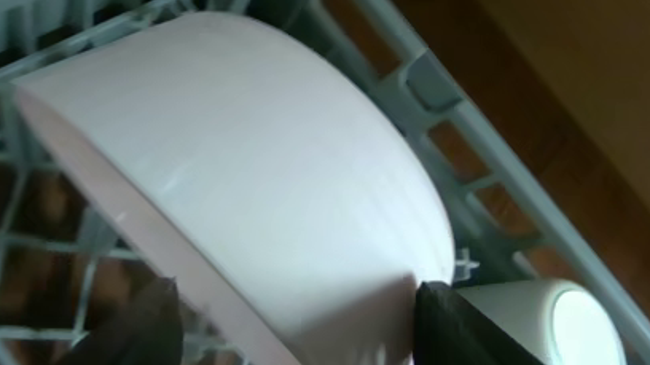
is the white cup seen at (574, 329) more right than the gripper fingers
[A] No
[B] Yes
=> [B] Yes
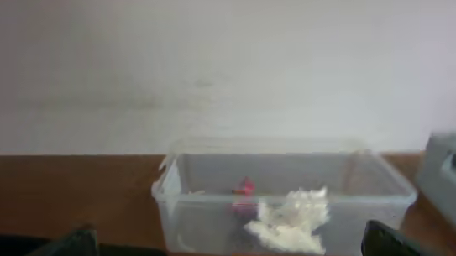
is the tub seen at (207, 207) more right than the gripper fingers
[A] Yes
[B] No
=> [B] No
